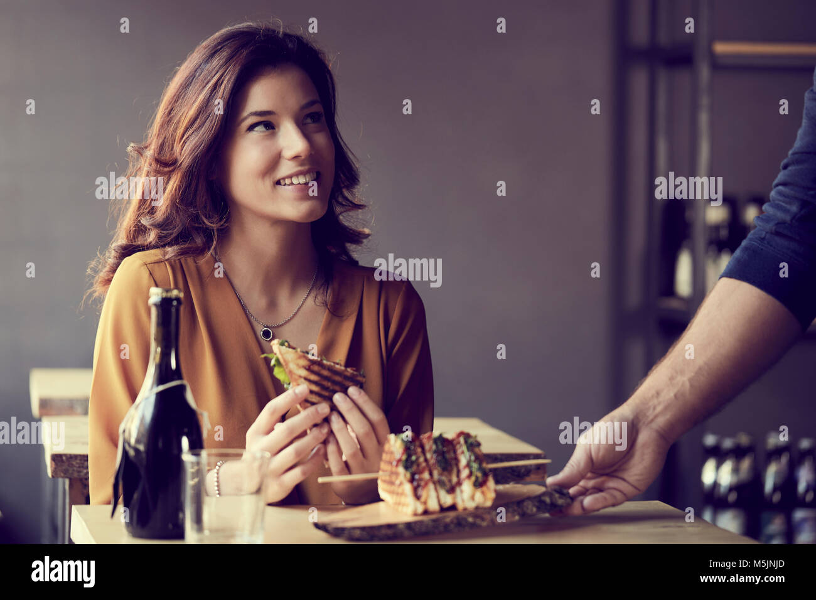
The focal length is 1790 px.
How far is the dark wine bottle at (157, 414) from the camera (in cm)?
194.4
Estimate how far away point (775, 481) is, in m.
4.399
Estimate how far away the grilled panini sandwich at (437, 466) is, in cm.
206.0
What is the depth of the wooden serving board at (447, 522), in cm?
199.1
